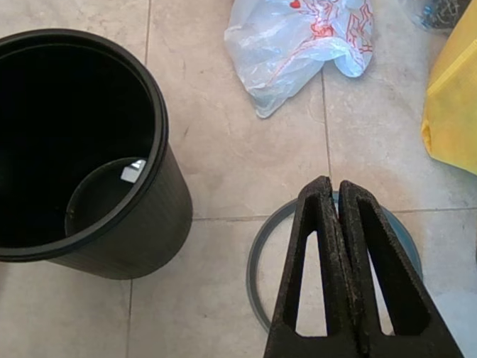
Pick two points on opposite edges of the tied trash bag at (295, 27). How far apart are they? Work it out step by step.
True size ≈ 23.9 cm
Edges: (224, 39), (371, 15)
Size in pixels = √((371 - 224)² + (39 - 15)²) = 149 px
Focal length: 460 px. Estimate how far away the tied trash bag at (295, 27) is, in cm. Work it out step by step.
Distance = focal length · true size / size in pixels = 460 · 23.9 / 149 = 73.8 cm
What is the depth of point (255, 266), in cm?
68.2
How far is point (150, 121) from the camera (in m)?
0.597
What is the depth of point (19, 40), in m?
0.479
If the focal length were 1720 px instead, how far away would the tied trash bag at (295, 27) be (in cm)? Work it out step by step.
Distance = focal length · true size / size in pixels = 1720 · 23.9 / 149 = 275.9 cm
